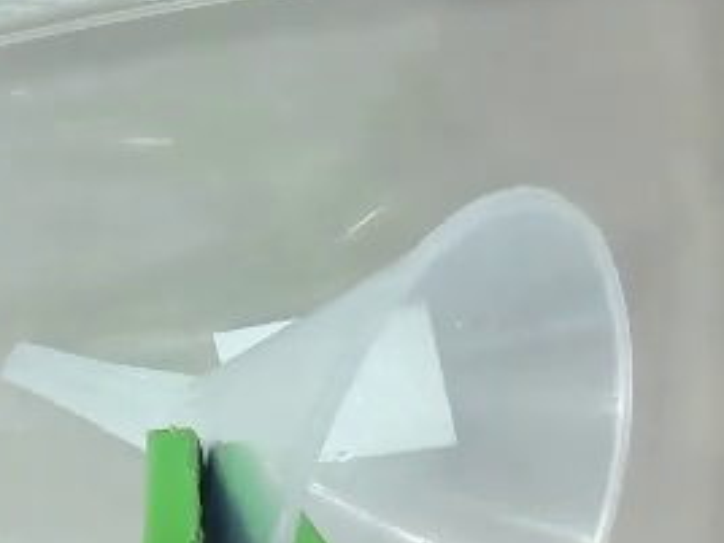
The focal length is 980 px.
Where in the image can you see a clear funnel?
[468,360]

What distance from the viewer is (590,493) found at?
222mm

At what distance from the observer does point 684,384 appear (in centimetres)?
21.6

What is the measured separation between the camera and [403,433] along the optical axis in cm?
22.8

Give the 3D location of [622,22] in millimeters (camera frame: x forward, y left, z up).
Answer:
(197, -56, 51)

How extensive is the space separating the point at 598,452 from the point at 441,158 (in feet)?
0.250

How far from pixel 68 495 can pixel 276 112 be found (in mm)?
120

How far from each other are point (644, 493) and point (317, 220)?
0.101 m

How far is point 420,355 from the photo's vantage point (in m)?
0.222

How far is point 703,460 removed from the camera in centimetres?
22.0

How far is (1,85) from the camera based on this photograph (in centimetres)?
22.4

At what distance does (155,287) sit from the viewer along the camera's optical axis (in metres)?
0.232

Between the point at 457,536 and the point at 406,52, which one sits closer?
the point at 406,52

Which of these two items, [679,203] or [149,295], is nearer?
[679,203]

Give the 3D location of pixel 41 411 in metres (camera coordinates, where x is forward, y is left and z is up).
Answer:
(0.247, 0.083, -0.038)

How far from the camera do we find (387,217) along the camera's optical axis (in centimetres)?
21.7

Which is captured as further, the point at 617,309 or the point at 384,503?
the point at 384,503

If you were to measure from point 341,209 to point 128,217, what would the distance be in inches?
2.04
